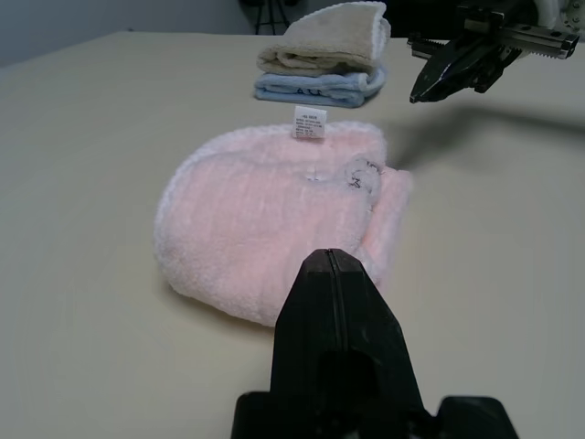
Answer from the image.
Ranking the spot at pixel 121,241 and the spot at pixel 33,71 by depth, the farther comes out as the spot at pixel 33,71.
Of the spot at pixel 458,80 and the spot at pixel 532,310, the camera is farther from the spot at pixel 458,80.
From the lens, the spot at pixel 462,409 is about 60 millimetres away.
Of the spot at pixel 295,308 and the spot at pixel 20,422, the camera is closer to the spot at pixel 295,308.
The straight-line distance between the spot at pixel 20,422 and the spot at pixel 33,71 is 795 millimetres.
